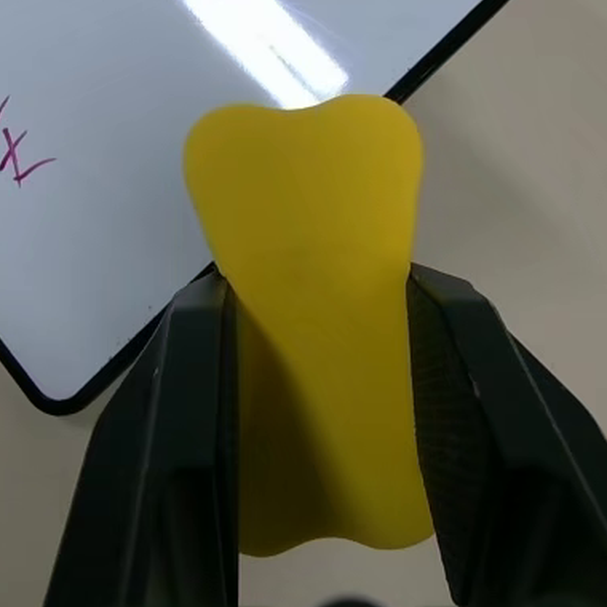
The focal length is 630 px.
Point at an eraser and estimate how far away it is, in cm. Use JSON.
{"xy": [312, 333], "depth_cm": 9.1}
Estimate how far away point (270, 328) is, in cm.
9.2
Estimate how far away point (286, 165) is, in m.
0.095
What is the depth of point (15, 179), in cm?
21.2
